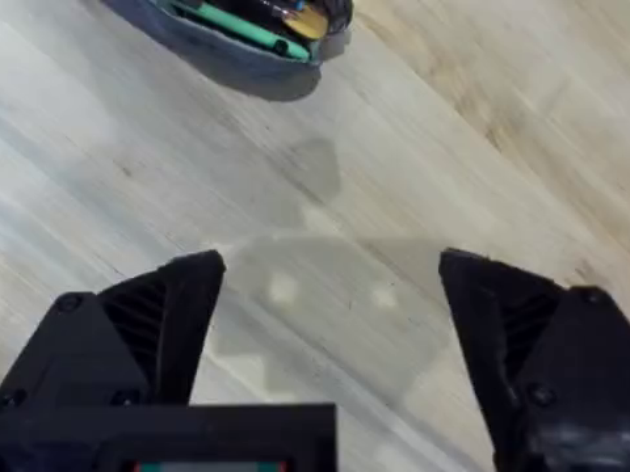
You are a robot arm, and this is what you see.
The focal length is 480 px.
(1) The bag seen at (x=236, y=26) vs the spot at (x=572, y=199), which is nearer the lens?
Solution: The bag seen at (x=236, y=26)
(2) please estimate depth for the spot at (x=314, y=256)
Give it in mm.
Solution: 385 mm
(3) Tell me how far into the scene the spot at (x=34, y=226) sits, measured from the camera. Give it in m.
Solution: 0.362 m
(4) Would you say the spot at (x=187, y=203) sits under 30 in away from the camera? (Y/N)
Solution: Y
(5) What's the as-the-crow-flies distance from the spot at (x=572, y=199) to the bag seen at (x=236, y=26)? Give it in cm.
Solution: 30.9 cm
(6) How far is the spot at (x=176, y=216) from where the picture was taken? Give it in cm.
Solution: 37.2 cm
